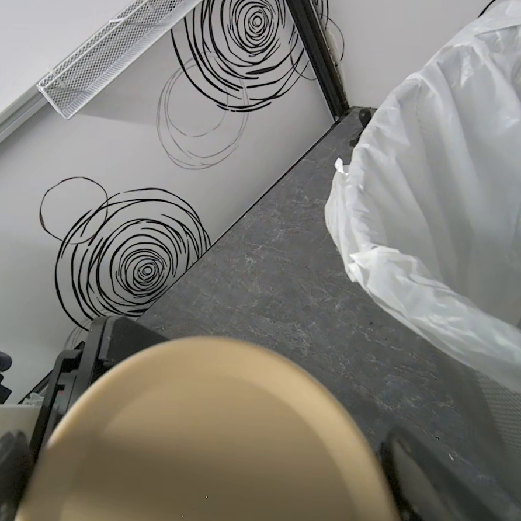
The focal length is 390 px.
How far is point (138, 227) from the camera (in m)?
0.774
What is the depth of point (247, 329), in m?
0.590
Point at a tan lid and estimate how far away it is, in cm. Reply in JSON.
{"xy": [202, 460], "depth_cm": 8.4}
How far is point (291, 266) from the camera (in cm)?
62.6
